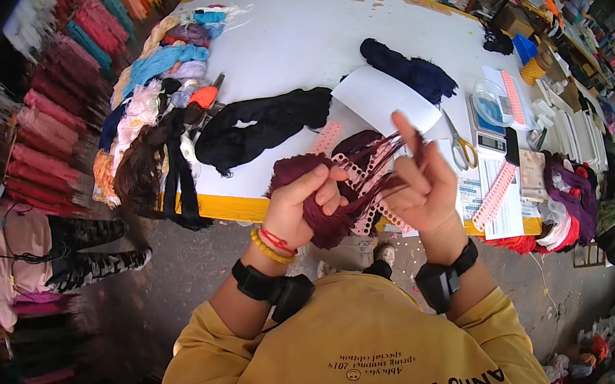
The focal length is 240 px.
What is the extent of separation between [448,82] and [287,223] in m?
0.797

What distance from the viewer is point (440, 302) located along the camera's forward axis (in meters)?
0.238

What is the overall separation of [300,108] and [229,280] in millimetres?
520

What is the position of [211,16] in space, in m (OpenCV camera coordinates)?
(-0.422, -0.737, 0.747)

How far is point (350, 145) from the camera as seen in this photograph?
66.6 centimetres

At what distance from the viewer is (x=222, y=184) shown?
2.117 feet

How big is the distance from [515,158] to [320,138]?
0.755 meters

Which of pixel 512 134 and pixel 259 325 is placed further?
pixel 512 134

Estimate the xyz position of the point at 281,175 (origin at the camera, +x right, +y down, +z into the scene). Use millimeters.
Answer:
(-29, -18, 266)

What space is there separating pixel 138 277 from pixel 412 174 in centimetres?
152.5

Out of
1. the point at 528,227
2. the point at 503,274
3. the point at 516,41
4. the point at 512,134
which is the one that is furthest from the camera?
the point at 503,274

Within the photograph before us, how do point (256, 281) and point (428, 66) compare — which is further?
point (428, 66)

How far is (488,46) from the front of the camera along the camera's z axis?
2.529 feet

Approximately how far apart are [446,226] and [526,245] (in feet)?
4.037

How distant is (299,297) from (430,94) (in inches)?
28.55

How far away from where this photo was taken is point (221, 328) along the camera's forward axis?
0.809 ft

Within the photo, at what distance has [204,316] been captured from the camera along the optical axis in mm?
256

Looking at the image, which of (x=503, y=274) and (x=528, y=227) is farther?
(x=503, y=274)

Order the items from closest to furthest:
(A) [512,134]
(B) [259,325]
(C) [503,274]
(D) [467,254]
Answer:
(D) [467,254] < (B) [259,325] < (A) [512,134] < (C) [503,274]

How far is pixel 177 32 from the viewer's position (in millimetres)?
644

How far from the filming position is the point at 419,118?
2.077 ft

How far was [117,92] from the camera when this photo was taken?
0.630m

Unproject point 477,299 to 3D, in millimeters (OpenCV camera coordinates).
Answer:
(215, 138, 227)
